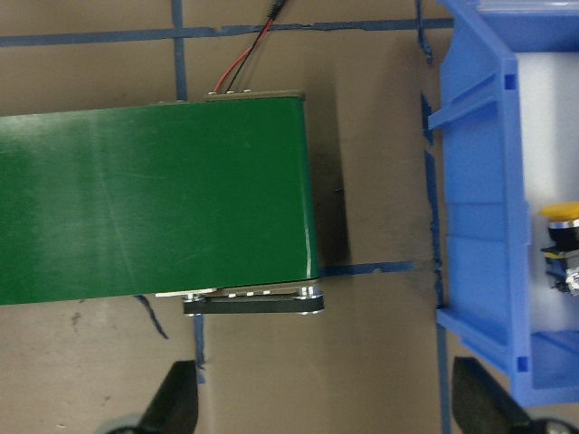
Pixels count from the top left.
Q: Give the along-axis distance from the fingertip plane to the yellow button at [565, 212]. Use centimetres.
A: 20.9 centimetres or so.
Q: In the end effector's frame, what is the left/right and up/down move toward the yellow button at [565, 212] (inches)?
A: Aligning the claw with the yellow button at [565, 212] in the gripper's own frame takes 8.9 inches to the right and 1.5 inches up.
